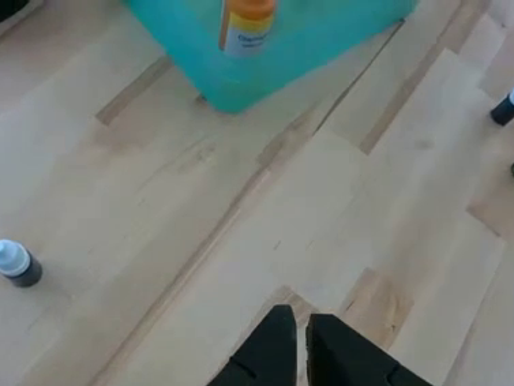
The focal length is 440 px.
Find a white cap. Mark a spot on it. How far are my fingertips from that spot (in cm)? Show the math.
Where the fingertips would meet: pixel (306, 327), depth ≈ 11.0 cm
White cap: pixel (8, 254), depth ≈ 23.0 cm
Ahead = object depth - fingertip depth = 23.0 - 11.0 = 12.0 cm
Right of the fingertips ≈ -14.4 cm
Down from the fingertips ≈ -1.7 cm
Total distance = √(ahead² + right² + down²) = √(12.0² + (-14.4)² + (-1.7)²) = 18.8 cm
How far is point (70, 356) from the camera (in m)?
0.26
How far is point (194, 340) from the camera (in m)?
0.27
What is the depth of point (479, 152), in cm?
37.2
